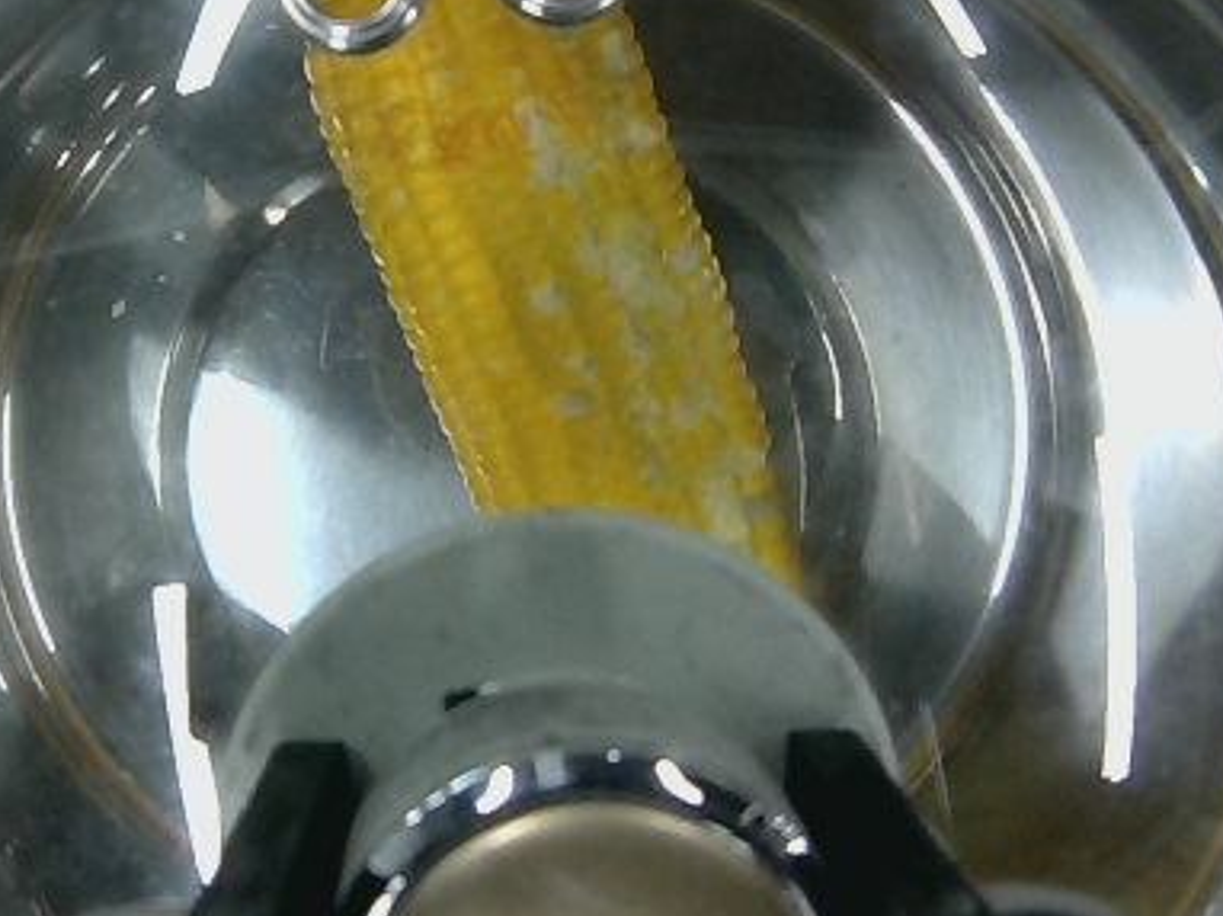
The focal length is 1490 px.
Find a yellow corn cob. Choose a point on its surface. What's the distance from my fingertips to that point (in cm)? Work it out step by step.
Where the fingertips would meet: at (561, 811), depth ≈ 16.0 cm
Yellow corn cob: at (504, 161), depth ≈ 21.8 cm
Ahead = object depth - fingertip depth = 21.8 - 16.0 = 5.8 cm
Right of the fingertips ≈ -0.4 cm
Down from the fingertips ≈ -7.4 cm
Total distance = sqrt(ahead^2 + right^2 + down^2) = sqrt(5.8^2 + (-0.4)^2 + (-7.4)^2) = 9.4 cm
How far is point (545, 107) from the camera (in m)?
0.217
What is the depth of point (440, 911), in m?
0.127
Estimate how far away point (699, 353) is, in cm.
23.0
